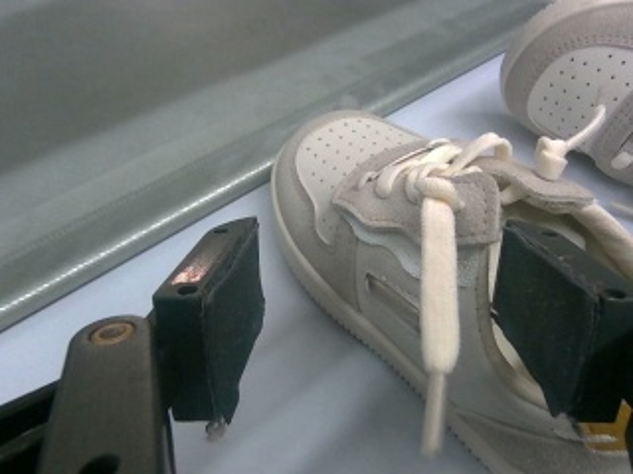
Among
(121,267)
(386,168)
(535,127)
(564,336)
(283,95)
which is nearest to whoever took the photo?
(564,336)

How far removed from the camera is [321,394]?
0.144m

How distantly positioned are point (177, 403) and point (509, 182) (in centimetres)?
8.2

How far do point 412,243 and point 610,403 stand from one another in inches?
2.24

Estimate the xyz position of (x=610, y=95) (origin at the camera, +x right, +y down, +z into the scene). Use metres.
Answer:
(0.121, -0.058, 0.169)

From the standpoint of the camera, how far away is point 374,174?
0.403ft

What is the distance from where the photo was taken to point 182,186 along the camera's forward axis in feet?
0.636

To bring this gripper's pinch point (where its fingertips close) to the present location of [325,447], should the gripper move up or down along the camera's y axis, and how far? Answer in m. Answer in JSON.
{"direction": "down", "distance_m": 0.059}

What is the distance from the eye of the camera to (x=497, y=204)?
0.280 feet

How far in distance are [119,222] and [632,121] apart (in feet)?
0.709

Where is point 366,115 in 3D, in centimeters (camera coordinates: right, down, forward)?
(2.1, -4.9, 17.4)

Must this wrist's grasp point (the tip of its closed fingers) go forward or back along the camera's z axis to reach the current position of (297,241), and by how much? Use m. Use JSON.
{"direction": "forward", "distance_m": 0.042}

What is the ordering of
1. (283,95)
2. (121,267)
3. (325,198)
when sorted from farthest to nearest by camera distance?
(283,95), (121,267), (325,198)

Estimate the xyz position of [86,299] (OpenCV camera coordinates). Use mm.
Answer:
(-87, 24, 168)

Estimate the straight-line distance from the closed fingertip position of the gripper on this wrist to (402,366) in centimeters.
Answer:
4.3

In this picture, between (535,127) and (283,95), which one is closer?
(535,127)

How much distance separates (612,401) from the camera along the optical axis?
69mm

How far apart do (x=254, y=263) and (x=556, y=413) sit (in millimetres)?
67

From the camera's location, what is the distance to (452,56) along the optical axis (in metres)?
0.254

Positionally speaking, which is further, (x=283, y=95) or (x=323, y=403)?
(x=283, y=95)

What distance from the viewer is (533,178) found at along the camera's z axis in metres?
0.093

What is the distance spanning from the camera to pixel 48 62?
0.248 meters

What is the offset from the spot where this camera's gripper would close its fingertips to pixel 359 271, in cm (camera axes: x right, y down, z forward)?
(-0.3, 0.3, 2.0)

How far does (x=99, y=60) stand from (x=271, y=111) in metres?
0.109

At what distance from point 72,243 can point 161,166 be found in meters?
0.050

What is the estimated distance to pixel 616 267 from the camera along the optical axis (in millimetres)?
97

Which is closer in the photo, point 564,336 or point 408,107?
point 564,336
